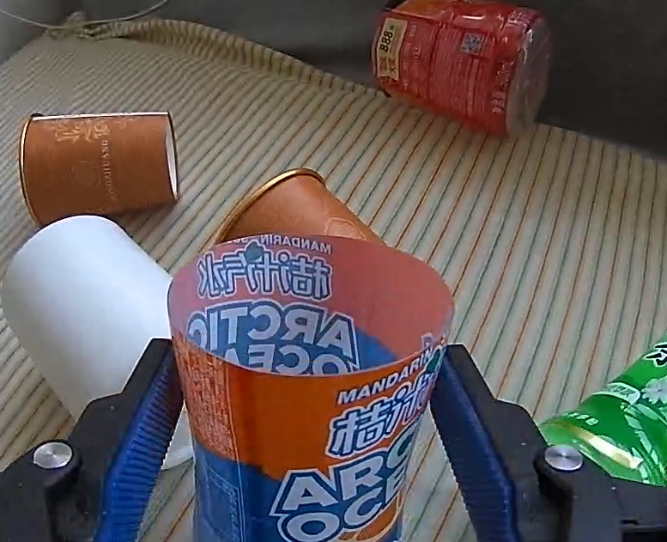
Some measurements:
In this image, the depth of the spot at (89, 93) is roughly 39.0cm.
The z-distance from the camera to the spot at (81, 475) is 7.4cm.
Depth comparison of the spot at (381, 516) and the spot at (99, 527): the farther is the spot at (381, 516).
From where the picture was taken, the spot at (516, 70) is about 26.4cm away.
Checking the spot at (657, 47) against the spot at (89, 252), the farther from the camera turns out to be the spot at (657, 47).
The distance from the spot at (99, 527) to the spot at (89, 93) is 40.9cm.
